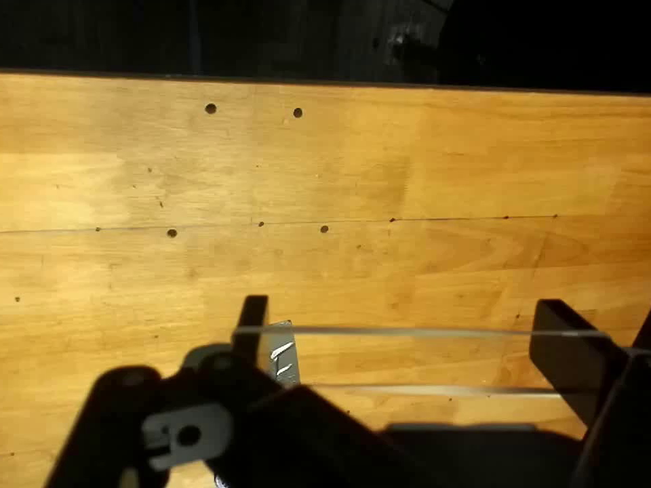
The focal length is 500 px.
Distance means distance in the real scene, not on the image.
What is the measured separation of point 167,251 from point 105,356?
15.5 centimetres

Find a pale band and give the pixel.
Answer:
(415, 332)

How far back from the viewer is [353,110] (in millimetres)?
474

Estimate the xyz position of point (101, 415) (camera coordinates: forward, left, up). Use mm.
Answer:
(94, 43, -33)

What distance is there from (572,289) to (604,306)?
0.239 feet

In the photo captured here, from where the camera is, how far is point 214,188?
0.481 m

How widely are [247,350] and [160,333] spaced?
1.521ft

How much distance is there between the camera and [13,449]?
1.930 feet

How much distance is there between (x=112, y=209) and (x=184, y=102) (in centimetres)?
12.5

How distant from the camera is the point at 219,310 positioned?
557 millimetres

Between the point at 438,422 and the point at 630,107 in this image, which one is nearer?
the point at 630,107

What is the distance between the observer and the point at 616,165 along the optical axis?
0.585 m

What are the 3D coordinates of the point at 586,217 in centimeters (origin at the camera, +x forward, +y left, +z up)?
(61.6, -31.7, 3.2)

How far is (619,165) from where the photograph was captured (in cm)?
58.6

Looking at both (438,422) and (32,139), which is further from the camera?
(438,422)

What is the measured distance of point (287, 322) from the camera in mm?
589

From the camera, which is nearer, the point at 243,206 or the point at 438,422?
the point at 243,206

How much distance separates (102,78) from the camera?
40.7 centimetres
